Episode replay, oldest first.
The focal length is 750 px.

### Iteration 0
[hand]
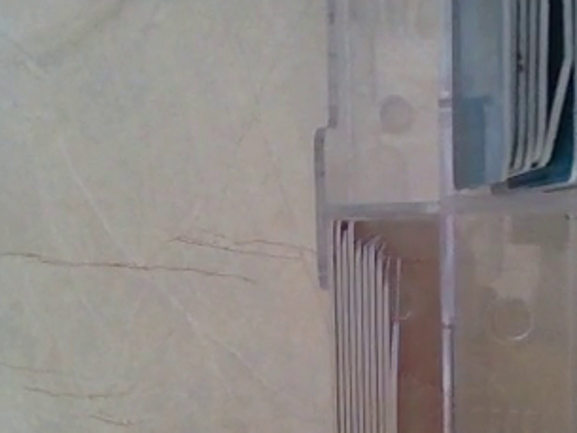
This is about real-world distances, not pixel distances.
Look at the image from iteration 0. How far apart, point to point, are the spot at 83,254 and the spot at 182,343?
~3.1 cm

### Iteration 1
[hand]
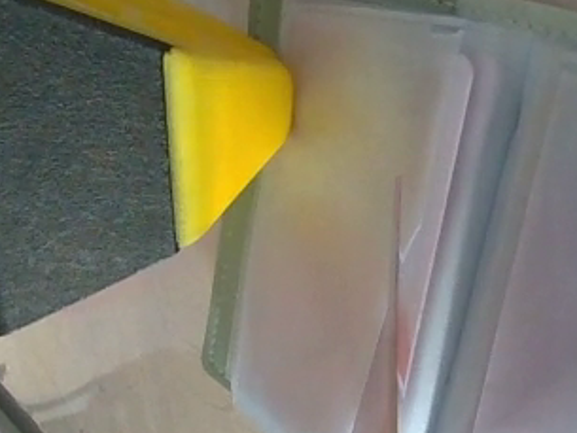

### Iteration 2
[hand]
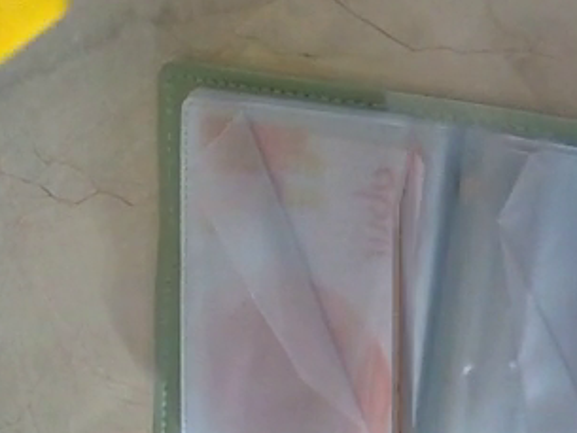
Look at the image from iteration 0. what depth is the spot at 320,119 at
~15.4 cm
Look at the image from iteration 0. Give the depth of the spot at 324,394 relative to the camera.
~15.4 cm
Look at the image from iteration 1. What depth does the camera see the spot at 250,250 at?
~18.9 cm
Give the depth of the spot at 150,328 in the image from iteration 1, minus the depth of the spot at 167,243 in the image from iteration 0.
7.9 cm
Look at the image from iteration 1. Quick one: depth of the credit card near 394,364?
~14.3 cm
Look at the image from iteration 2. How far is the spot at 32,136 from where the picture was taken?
~21.9 cm
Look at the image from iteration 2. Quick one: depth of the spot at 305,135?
~17.2 cm
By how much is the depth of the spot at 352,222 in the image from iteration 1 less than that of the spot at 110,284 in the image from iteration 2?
5.9 cm
